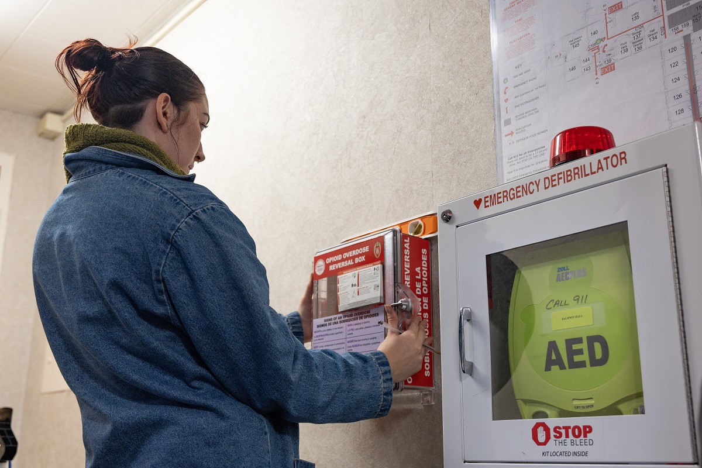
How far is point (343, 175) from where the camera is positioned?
1857 millimetres

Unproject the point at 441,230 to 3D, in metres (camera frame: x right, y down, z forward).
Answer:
(0.16, -0.01, 1.15)

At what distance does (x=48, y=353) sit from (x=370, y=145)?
7.92 ft

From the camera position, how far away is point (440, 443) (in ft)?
4.49

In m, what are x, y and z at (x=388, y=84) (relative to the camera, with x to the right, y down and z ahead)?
(0.10, -0.40, 1.76)

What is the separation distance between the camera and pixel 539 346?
1.00m

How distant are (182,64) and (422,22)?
68 centimetres

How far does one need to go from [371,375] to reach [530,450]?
11.6 inches

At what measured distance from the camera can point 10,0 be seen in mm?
2783

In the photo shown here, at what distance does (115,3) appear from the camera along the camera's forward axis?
2.80m

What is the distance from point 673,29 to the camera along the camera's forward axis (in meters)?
1.15

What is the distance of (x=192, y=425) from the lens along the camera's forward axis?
98 centimetres

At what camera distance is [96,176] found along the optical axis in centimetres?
110

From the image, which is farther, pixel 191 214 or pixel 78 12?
pixel 78 12

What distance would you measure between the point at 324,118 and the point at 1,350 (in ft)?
8.52

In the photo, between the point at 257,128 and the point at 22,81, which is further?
the point at 22,81

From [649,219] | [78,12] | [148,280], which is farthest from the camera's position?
[78,12]

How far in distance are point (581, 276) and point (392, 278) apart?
46 centimetres

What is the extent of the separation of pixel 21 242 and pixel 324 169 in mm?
2530

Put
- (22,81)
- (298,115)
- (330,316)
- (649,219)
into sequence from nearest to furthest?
(649,219), (330,316), (298,115), (22,81)

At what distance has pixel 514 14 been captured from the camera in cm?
144

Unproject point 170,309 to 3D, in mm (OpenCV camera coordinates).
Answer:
(-274, 114, 1003)

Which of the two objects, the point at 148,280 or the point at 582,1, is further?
the point at 582,1
